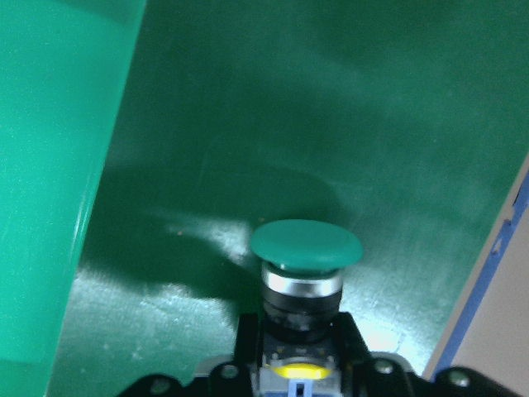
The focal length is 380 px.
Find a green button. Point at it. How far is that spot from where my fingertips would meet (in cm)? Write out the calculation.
Where the fingertips would meet: at (294, 337), depth: about 16.0 cm
Green button: at (296, 244), depth: about 13.2 cm
Forward = object depth - fingertip depth = 13.2 - 16.0 = -2.8 cm
Right of the fingertips: about -0.1 cm
Down from the fingertips: about -4.2 cm
Straight-line distance = sqrt(forward^2 + right^2 + down^2) = sqrt((-2.8)^2 + (-0.1)^2 + (-4.2)^2) = 5.0 cm
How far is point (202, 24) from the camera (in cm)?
12.6
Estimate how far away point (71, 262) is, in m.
0.208
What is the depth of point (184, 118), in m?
0.132
